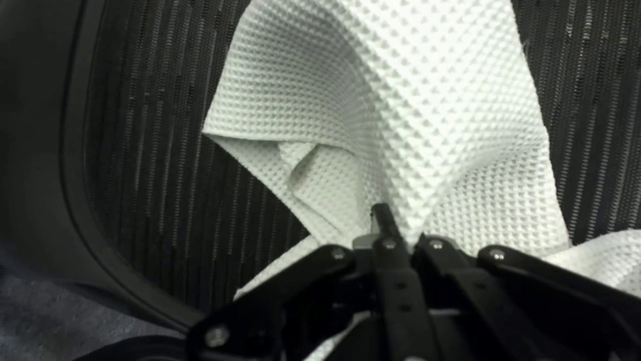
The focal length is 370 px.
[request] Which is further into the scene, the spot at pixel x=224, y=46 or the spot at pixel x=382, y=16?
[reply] the spot at pixel x=224, y=46
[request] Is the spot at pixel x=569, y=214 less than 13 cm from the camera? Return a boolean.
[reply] false
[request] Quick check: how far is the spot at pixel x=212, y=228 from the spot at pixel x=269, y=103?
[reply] approx. 10.0 cm
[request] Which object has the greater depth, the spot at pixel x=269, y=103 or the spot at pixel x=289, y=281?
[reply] the spot at pixel x=269, y=103
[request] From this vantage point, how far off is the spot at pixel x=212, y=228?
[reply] approx. 25.5 cm
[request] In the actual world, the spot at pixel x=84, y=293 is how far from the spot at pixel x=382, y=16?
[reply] approx. 29.0 cm
